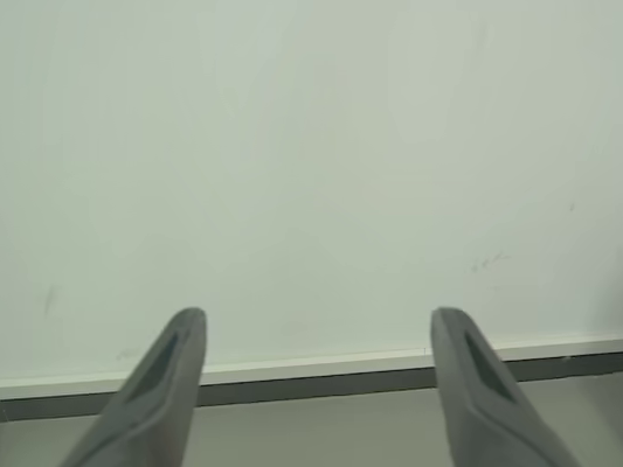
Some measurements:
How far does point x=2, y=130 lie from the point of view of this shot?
62.9 cm.
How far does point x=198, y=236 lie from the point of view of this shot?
69.4 cm.
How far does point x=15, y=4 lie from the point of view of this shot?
58.6 cm.
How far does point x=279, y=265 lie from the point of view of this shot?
71.8 cm.
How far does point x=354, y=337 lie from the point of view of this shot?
76.9 cm.
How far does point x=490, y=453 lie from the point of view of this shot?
8.1 cm.
